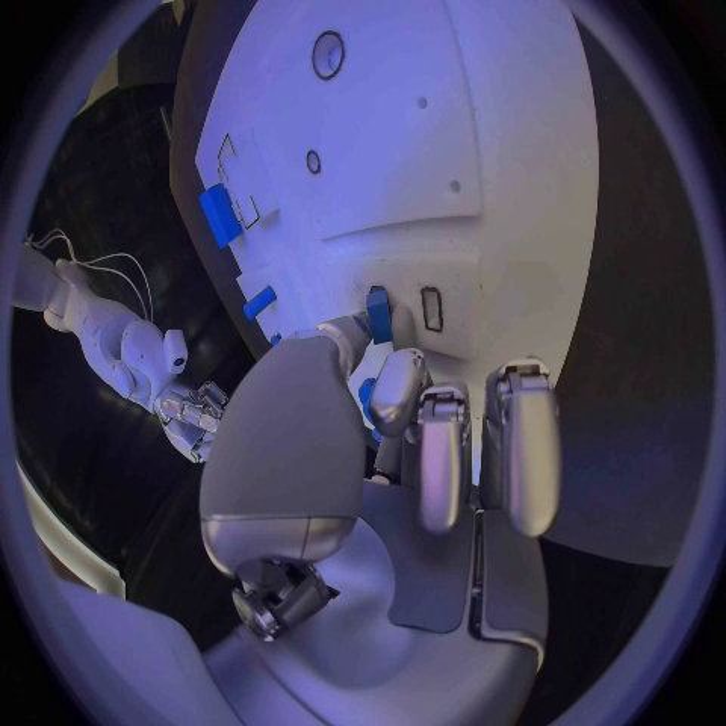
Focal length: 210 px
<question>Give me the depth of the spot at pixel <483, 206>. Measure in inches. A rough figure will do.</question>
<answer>3 in</answer>
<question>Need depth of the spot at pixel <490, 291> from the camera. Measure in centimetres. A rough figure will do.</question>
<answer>9 cm</answer>
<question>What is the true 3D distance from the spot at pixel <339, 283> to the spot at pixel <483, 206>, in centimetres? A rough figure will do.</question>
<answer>11 cm</answer>
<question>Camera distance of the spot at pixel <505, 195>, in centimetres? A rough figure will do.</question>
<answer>6 cm</answer>
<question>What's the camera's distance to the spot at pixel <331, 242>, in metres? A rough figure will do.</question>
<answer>0.14 m</answer>
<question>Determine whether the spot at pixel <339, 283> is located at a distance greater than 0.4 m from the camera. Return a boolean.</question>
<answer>false</answer>
